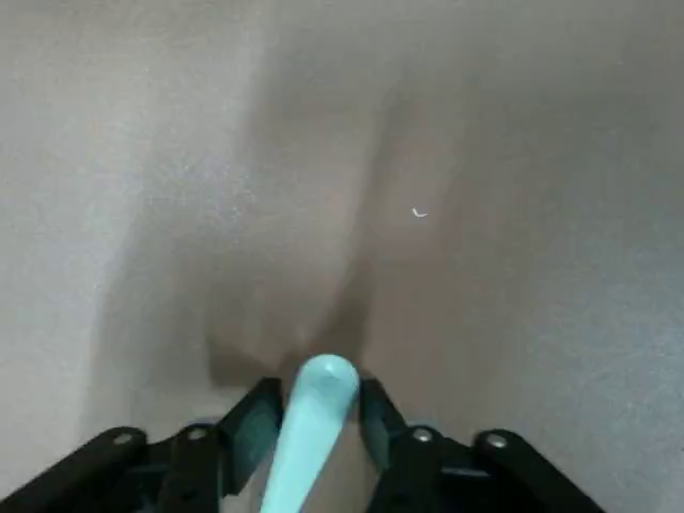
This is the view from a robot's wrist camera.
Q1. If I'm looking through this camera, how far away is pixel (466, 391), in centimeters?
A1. The depth is 14.7 cm.

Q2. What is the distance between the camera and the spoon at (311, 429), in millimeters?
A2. The camera is 134 mm from the spoon at (311, 429).

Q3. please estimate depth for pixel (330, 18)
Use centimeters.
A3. Maybe 12.2 cm.

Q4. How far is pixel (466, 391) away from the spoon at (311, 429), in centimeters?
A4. I'd say 5.6 cm.

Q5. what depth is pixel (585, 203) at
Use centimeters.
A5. Around 13.3 cm.

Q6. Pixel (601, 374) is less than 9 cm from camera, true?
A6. nope

